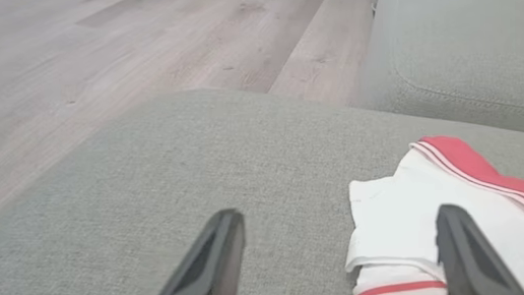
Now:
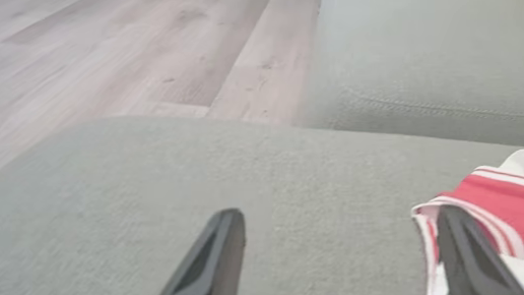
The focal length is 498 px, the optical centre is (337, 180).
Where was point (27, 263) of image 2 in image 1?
[145, 196]
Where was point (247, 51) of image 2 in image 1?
[302, 44]
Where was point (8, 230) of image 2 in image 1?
[125, 170]
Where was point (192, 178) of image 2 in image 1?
[276, 141]
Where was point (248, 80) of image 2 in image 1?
[302, 72]
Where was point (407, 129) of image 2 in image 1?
[461, 120]
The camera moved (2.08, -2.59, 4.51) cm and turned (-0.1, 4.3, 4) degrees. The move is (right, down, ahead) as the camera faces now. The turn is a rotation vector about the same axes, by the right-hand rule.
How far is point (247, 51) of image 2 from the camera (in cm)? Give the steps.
In image 1: (302, 44)
Lens distortion: small
With the camera's turn undone = (302, 44) rotated by (0.1, -4.3, -4) degrees = (255, 46)
Parallax in x = 255 − 247 = 8 px, too small to triangulate
Estimated depth ≈ 164.0 cm
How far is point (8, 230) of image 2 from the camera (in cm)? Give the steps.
In image 1: (125, 170)
Lens distortion: too large to triangulate
Estimated depth ≈ 29.2 cm
